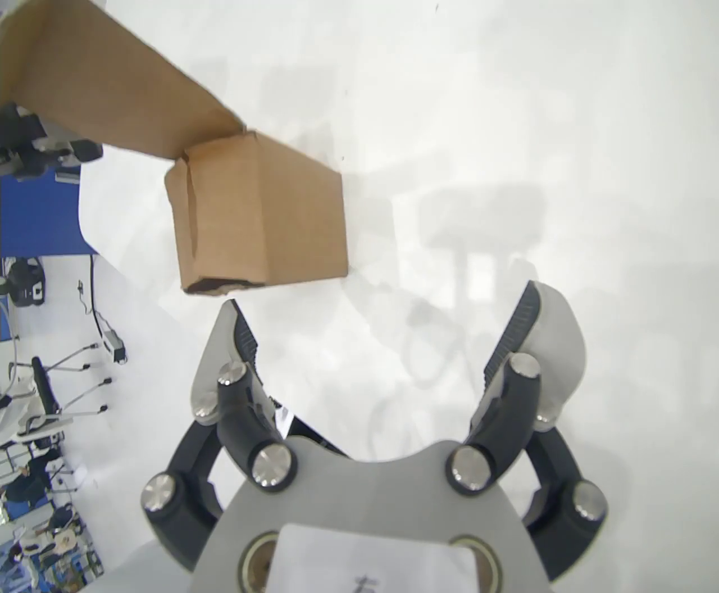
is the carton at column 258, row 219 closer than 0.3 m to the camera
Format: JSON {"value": true}
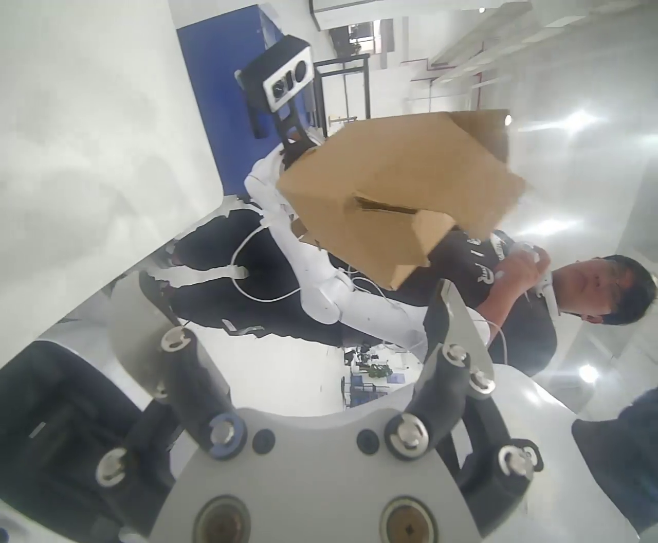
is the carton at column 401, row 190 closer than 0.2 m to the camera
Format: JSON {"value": true}
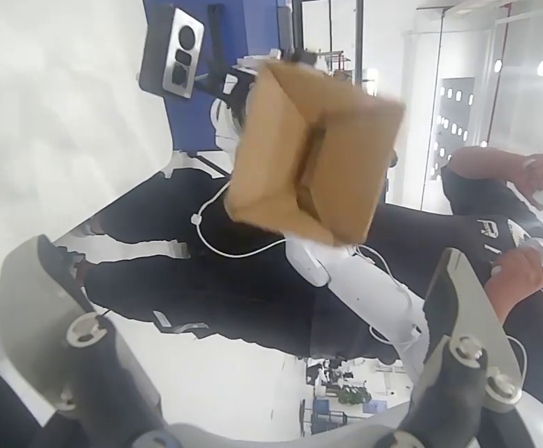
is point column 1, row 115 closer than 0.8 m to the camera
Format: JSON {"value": true}
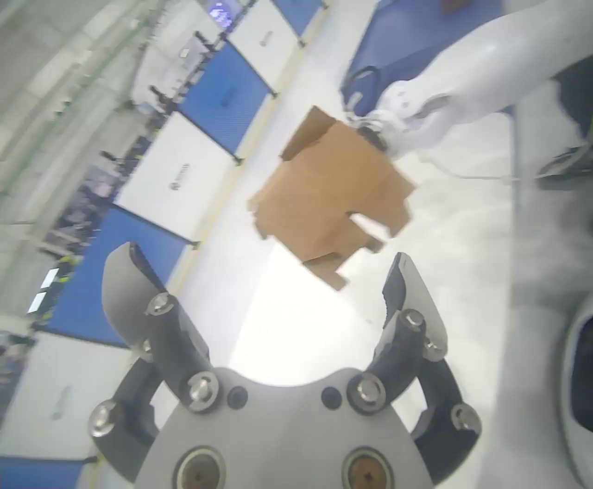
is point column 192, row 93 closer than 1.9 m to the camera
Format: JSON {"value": false}
